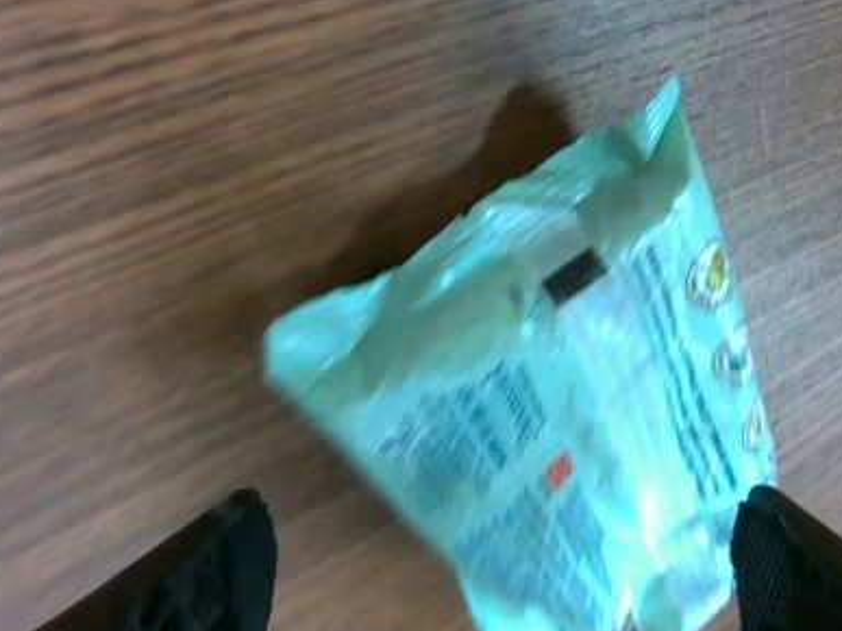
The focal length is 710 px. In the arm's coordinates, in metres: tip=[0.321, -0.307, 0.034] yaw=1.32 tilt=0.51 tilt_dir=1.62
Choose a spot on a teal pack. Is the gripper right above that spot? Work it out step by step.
Teal pack: pixel (523, 379)
Spot straight below the gripper: (444, 456)
Error right in the picture ~ 0.012 m
Error up in the picture ~ 0.012 m
Picture right, in the arm's axes = (cos(yaw), sin(yaw)) = (cos(1.32), sin(1.32)) = (0.248, 0.969)
Picture up, in the arm's axes = (-sin(yaw), cos(yaw)) = (-0.969, 0.248)
Move = error right * picture right + error up * picture up = 0.012 * (0.248, 0.969) + 0.012 * (-0.969, 0.248) = (-0.009, 0.015) m
Target = tip + move = (0.321, -0.307) + (-0.009, 0.015) = (0.312, -0.292) m
Distance to move = sqrt((-0.009)**2 + 0.015**2) = 0.017 m
Lined up (within 0.02 m)? 0.017 < 0.02, so yes
